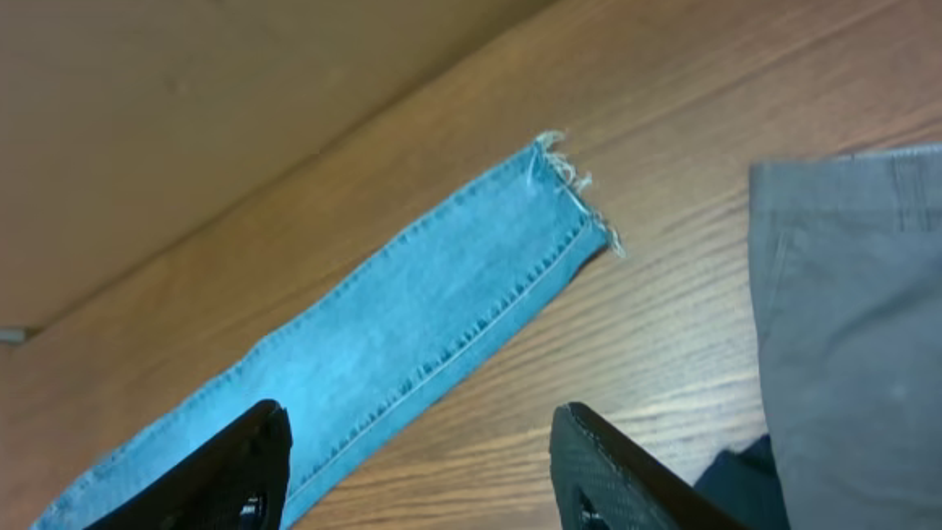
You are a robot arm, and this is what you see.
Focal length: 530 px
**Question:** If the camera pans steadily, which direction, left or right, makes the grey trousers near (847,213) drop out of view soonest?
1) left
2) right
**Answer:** 1

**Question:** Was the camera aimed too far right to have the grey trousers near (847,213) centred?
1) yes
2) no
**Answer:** 2

